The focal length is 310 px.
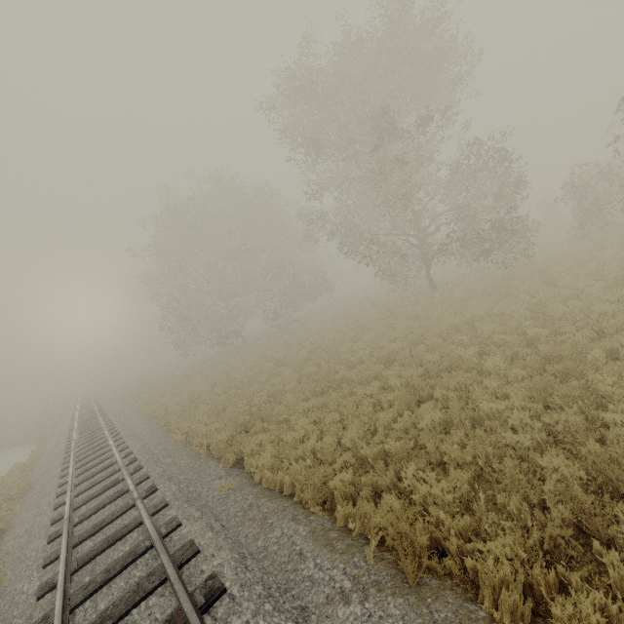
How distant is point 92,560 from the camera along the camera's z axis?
643cm

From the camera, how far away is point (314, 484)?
647 centimetres

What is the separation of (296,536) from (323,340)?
14.1 meters

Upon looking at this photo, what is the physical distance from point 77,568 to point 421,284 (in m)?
26.1

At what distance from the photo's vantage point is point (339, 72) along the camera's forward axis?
17984 millimetres

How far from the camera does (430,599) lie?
3557mm

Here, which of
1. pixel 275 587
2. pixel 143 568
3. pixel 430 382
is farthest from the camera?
pixel 430 382

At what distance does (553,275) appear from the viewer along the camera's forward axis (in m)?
14.1

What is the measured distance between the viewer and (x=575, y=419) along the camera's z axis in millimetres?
5117

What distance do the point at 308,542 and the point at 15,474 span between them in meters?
21.8

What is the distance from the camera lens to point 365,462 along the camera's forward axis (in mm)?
6980

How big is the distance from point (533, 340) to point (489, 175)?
1107 centimetres

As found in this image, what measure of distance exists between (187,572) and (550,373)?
841 cm

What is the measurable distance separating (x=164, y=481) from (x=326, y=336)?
44.1 feet

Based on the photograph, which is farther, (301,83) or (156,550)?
(301,83)

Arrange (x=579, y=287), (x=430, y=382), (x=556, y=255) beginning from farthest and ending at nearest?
(x=556, y=255)
(x=579, y=287)
(x=430, y=382)

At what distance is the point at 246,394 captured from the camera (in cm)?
1459

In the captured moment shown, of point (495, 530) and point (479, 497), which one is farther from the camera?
point (479, 497)

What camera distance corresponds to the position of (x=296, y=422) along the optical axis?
1000cm

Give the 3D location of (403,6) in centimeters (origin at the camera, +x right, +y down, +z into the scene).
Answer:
(470, -1577, 1609)

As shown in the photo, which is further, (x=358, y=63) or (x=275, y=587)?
(x=358, y=63)

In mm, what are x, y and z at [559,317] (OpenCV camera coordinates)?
(7507, 163, 9477)
